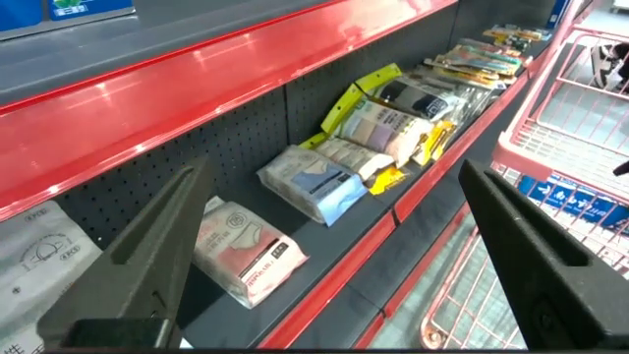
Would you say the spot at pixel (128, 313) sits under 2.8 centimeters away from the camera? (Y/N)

N

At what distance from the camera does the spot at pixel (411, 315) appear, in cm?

96.7 centimeters

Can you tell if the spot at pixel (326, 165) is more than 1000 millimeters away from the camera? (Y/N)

N

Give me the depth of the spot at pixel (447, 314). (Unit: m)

0.967 meters

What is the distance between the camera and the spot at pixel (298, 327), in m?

0.496 meters

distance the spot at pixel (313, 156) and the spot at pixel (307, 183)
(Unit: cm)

8.7 centimeters

